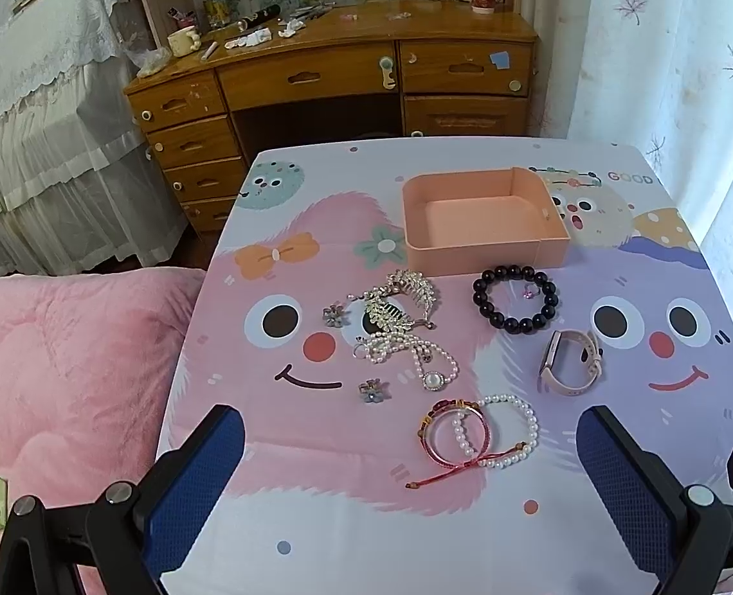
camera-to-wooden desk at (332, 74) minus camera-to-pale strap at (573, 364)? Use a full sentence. The depth gap between the pale strap at (573, 364) and the farther wooden desk at (332, 74) is 553 mm.
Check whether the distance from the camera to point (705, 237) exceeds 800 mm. no
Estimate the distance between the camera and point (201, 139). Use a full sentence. The distance from the camera to point (201, 139) is 1086 mm.
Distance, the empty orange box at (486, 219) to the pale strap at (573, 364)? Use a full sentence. The pale strap at (573, 364) lies at a distance from the empty orange box at (486, 219) of about 213 mm.
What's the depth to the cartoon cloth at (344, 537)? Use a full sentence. Looking through the camera, the cartoon cloth at (344, 537) is about 288 mm away.
